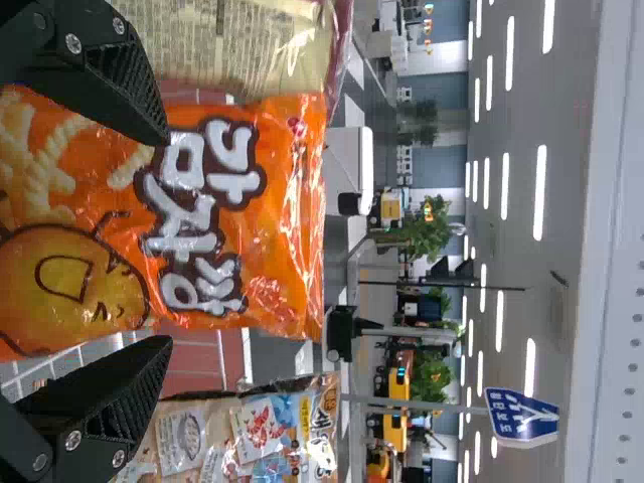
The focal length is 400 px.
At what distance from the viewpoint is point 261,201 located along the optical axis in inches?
9.01

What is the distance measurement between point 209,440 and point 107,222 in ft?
0.530

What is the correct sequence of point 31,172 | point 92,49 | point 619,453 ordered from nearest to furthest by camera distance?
point 92,49 < point 31,172 < point 619,453

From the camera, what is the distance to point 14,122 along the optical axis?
188 millimetres

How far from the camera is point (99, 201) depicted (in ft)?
0.646

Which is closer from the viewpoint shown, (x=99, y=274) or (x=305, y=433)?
(x=99, y=274)

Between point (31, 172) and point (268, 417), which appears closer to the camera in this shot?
point (31, 172)

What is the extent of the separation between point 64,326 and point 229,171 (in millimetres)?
121

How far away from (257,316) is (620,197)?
0.738ft

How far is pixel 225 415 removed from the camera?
0.898 feet

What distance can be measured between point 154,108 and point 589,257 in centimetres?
24.1

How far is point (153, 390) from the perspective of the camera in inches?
5.32

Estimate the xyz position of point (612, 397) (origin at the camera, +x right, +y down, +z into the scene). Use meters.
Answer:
(0.177, 0.099, 0.243)

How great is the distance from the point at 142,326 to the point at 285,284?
3.41 inches

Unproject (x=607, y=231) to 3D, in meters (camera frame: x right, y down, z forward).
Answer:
(0.162, -0.004, 0.227)

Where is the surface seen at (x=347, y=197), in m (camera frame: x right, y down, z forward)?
(0.165, -0.324, 3.103)

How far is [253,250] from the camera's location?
9.21 inches

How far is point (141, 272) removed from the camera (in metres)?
0.216

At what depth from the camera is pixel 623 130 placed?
21.6cm

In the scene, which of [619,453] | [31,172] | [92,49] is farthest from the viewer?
[619,453]

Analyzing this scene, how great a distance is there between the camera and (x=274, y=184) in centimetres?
23.3

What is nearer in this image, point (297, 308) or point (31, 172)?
point (31, 172)

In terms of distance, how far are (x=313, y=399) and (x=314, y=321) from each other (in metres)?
0.071
